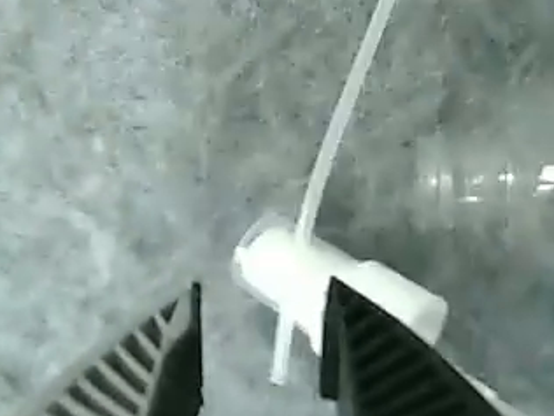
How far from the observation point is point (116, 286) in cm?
17.4

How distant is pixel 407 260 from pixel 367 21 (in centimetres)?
5.0

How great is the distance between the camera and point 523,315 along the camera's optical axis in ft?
0.54

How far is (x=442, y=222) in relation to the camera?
164 mm

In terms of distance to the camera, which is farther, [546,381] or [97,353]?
[546,381]

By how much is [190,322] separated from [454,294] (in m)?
0.07

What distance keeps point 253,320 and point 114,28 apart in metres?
0.07

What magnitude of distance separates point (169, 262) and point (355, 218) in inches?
1.64

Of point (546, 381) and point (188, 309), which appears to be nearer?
point (188, 309)

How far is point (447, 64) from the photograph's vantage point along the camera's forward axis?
163 mm

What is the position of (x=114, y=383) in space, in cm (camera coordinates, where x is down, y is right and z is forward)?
(2.3, -2.1, 10.4)

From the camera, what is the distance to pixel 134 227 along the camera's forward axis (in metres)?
0.17

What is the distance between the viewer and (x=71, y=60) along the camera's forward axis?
17.3 centimetres

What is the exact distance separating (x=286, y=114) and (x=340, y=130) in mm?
12

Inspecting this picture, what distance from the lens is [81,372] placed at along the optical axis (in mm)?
106

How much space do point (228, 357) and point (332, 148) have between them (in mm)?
50

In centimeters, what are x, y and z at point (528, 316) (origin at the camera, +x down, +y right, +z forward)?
(2.3, 5.2, 16.3)

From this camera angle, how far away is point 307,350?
0.17 m

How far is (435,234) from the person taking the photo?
0.541 feet

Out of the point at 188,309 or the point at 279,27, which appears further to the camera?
the point at 279,27

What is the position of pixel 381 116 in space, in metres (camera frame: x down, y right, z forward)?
(-0.019, 0.022, 0.165)
